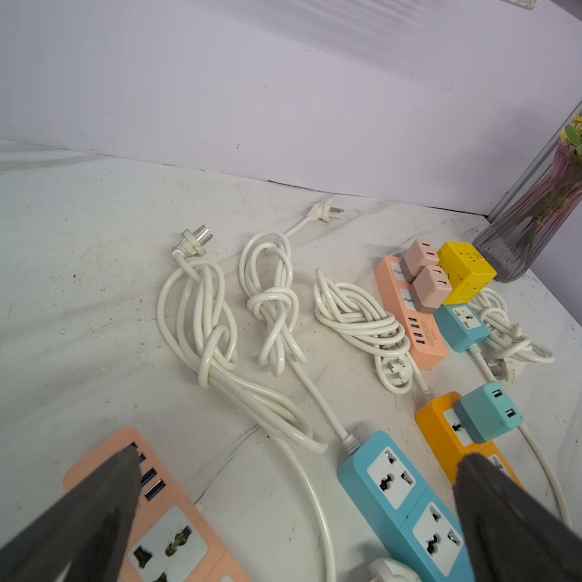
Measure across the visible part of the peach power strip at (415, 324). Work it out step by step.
True size ≈ 15.8 cm
Endpoints: (380, 262), (438, 364)
Apparent size = √((438 - 380)² + (364 - 262)²) = 117 px
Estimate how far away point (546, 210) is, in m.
0.543
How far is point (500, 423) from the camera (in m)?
0.301
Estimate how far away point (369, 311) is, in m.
0.405
